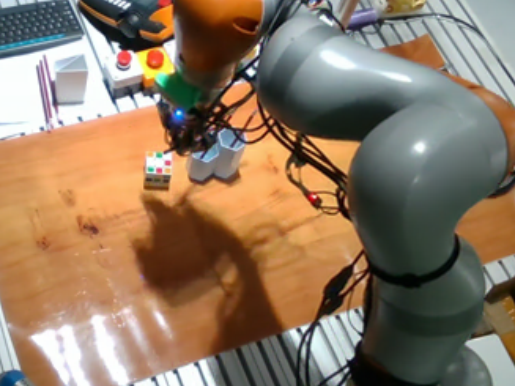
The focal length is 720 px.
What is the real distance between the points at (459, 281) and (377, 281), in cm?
10.1
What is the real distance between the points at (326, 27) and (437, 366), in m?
0.448
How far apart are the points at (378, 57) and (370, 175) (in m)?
0.181
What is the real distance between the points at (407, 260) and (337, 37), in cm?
29.0
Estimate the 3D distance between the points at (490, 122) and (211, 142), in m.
0.574
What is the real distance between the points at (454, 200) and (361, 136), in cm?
17.1
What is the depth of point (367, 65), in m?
0.853
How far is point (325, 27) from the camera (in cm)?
89.8
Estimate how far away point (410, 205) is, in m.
0.748
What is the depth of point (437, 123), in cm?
76.4
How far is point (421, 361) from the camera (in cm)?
89.9
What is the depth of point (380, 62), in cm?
85.4
